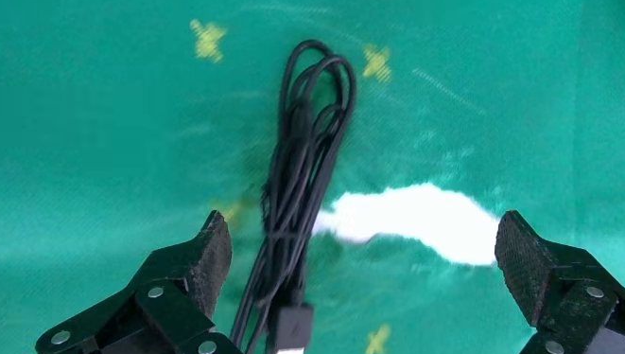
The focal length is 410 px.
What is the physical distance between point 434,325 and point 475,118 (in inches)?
3.75

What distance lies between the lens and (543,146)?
182 millimetres

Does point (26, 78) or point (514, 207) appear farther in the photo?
point (514, 207)

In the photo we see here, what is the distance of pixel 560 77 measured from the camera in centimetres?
18.0

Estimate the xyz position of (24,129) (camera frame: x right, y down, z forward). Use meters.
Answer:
(-0.107, -0.018, 0.159)

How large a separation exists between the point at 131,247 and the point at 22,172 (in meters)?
0.048

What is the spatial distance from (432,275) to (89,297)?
0.144 m

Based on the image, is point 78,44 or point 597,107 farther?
point 597,107

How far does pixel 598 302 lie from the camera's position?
0.088m

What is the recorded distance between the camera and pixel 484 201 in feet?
0.596

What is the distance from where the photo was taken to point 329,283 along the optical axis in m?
0.177

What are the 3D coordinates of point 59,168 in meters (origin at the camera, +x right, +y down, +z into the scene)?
(-0.096, -0.003, 0.161)

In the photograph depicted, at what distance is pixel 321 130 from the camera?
0.550ft

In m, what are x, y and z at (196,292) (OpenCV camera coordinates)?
(-0.031, 0.031, 0.111)

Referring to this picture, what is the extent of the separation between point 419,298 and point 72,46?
173mm

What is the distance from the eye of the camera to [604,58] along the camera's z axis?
182 millimetres

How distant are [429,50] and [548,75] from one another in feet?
0.187

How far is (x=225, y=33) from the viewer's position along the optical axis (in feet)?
0.535

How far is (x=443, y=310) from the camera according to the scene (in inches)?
7.26

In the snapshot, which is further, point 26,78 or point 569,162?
point 569,162

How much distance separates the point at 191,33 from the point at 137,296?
0.342ft
